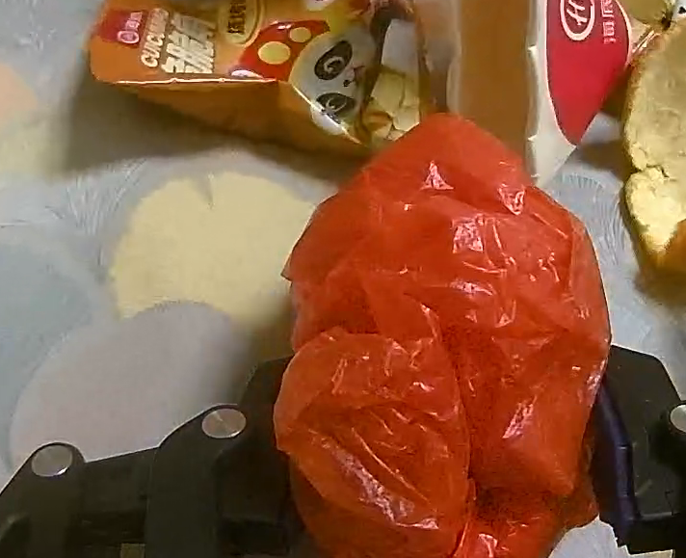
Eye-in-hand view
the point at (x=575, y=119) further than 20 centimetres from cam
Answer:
no
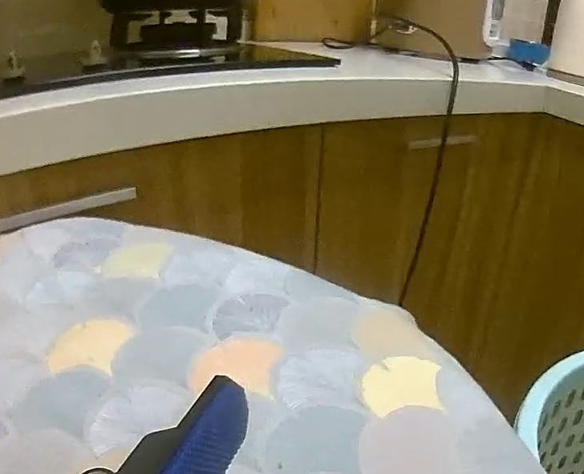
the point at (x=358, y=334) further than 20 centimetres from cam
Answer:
yes
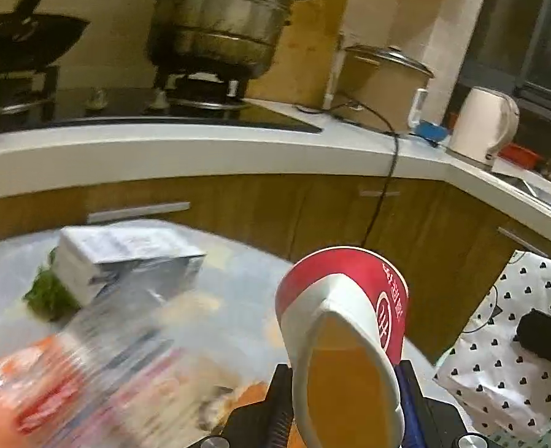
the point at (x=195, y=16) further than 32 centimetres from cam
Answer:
yes
